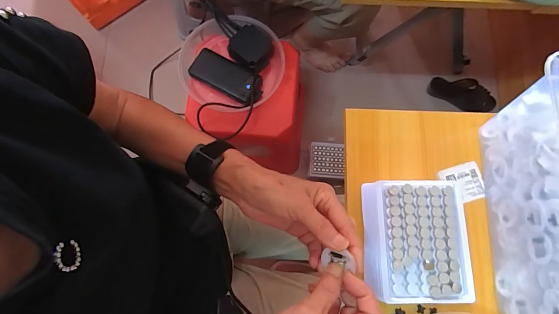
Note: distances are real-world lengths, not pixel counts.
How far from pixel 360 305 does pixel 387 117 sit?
0.259 metres

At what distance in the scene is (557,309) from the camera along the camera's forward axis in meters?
0.281

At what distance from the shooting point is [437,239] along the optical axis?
33.0 cm

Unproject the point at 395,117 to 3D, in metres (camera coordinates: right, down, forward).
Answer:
(0.162, -0.055, 0.419)

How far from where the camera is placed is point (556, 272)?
0.932 feet

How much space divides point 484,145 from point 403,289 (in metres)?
0.228

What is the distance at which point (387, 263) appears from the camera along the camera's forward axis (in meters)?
0.331

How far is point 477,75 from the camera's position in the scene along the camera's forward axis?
3.143 feet

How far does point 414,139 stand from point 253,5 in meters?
0.771

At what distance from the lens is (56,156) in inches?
8.24

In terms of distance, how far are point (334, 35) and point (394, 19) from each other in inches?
17.64

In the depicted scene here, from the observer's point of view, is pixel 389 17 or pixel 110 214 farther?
pixel 389 17

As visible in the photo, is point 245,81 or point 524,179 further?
point 245,81

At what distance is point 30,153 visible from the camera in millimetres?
192

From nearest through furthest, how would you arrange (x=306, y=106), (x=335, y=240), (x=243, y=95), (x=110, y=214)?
1. (x=110, y=214)
2. (x=335, y=240)
3. (x=243, y=95)
4. (x=306, y=106)

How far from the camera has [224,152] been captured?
30.9 centimetres

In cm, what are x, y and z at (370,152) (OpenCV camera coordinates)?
(12.6, -0.6, 41.6)

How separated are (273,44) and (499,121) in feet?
1.486

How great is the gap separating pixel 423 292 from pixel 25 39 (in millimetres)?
433

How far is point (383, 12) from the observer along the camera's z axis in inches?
40.85

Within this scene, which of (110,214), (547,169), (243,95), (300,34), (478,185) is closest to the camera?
(110,214)

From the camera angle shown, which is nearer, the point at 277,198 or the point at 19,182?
the point at 19,182

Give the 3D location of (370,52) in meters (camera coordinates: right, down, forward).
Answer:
(0.286, -0.330, 0.944)
